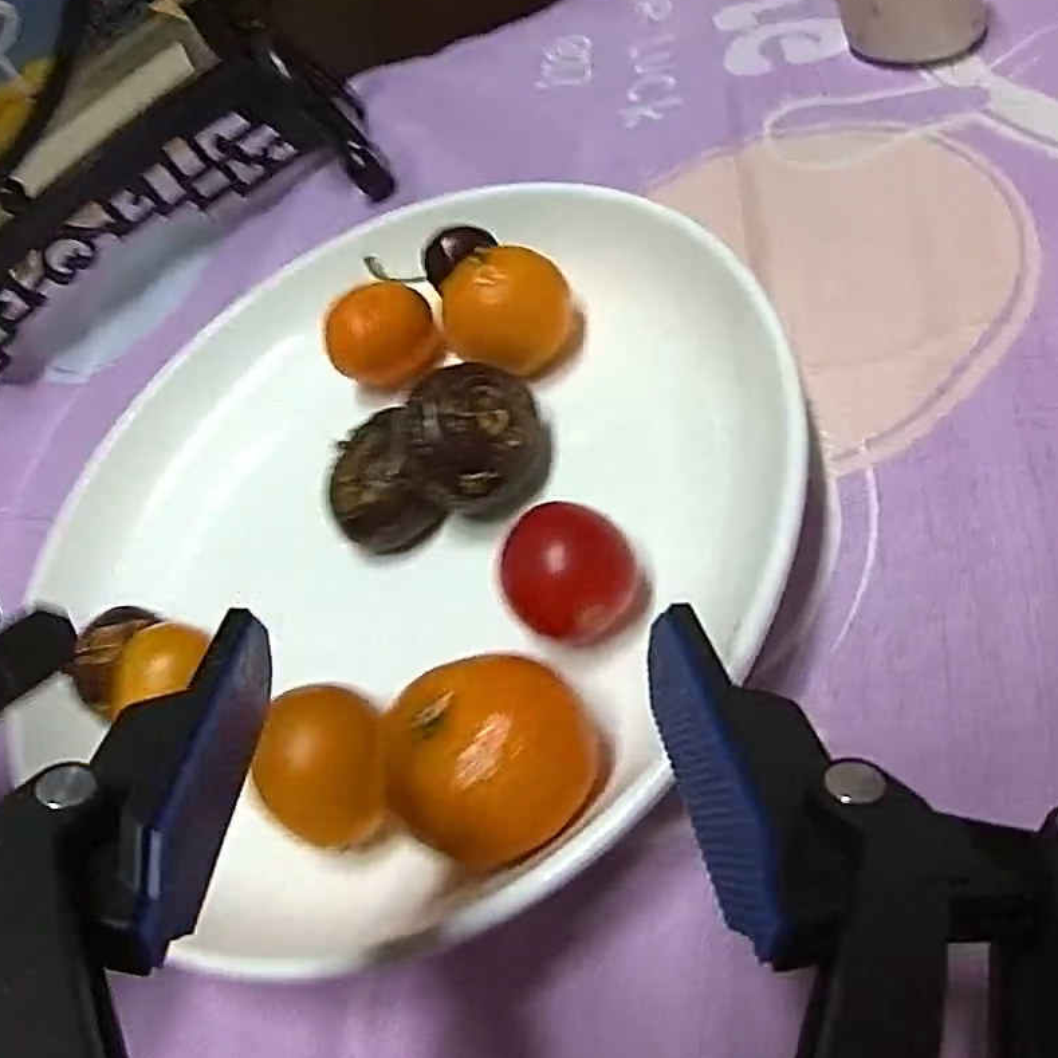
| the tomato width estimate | 3 cm |
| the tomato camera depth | 17 cm |
